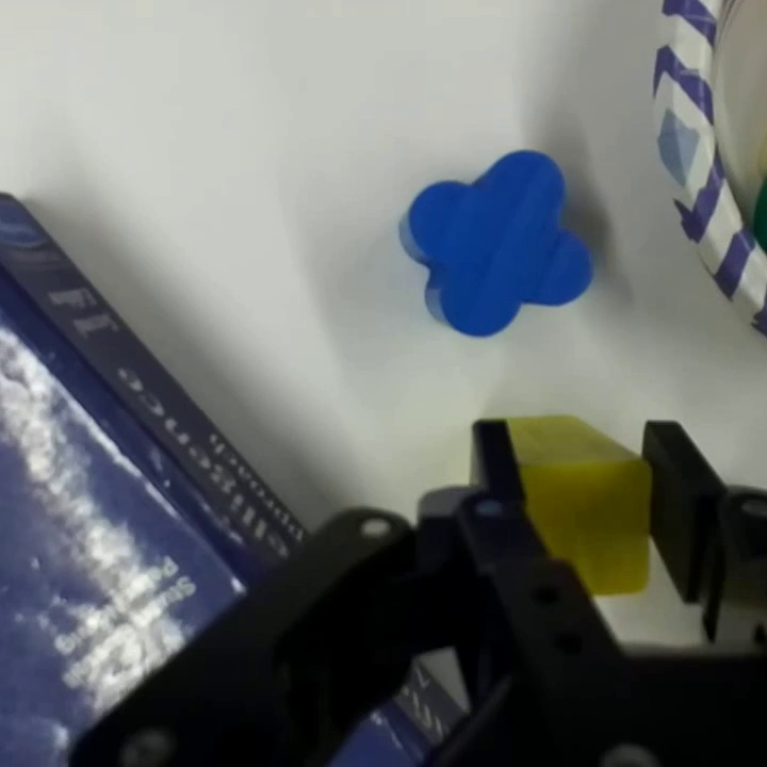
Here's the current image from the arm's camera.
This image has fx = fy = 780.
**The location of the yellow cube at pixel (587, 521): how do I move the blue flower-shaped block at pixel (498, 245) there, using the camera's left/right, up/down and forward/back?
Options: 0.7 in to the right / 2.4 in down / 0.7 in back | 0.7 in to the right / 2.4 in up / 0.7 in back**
0.7 in to the right / 2.4 in down / 0.7 in back

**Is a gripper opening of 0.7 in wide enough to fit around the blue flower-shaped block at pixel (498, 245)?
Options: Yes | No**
No

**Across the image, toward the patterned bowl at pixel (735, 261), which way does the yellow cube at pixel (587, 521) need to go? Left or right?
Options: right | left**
right

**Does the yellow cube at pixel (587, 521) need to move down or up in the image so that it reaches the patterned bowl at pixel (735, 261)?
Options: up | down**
up

